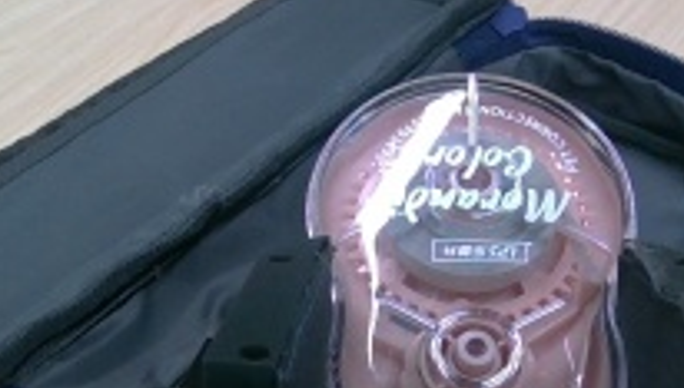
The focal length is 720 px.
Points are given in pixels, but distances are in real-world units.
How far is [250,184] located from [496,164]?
0.307 ft

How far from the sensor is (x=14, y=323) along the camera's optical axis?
0.177 m

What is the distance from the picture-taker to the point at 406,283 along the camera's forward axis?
0.327 ft

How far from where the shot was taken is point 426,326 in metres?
0.095

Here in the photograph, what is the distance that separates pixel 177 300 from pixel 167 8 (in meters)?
0.169

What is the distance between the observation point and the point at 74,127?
0.803 feet

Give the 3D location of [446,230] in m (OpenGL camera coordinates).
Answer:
(0.015, -0.005, -0.103)

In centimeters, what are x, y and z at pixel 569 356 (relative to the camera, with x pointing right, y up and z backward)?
(3.1, -2.2, -9.4)

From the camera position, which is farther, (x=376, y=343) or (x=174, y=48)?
(x=174, y=48)

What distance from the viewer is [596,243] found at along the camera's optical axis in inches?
4.13

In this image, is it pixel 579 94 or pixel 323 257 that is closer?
pixel 323 257

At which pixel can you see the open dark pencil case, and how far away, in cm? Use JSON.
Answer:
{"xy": [124, 177], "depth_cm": 21.5}

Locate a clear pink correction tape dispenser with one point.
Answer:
(473, 346)

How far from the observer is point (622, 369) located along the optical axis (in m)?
0.094

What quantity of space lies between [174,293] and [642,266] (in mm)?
130

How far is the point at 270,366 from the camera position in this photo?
72 millimetres

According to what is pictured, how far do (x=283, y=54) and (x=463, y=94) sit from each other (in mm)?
128

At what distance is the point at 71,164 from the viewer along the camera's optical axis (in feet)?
0.753

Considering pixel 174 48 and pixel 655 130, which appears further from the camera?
pixel 174 48
